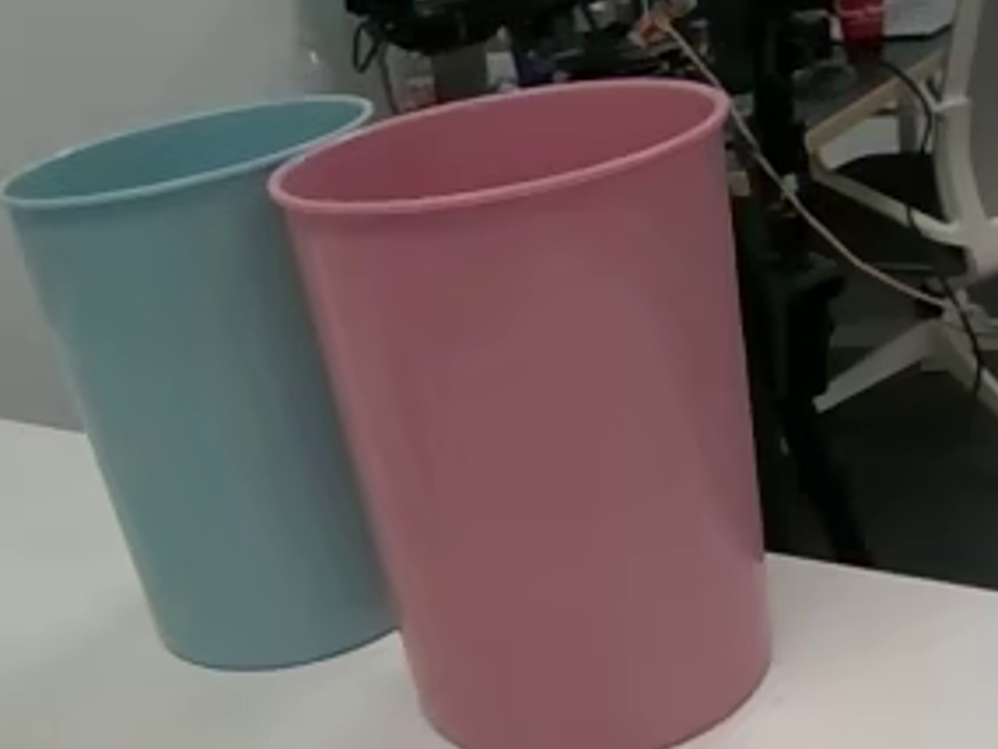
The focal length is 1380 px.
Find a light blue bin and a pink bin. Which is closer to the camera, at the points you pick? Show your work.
Light blue bin: pixel (176, 302), depth ≈ 54.2 cm
Pink bin: pixel (537, 372), depth ≈ 44.2 cm
Comparison: 44.2 < 54.2
Answer: pink bin
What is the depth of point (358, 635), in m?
0.621
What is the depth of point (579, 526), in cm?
46.7
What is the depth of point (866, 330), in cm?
283.5
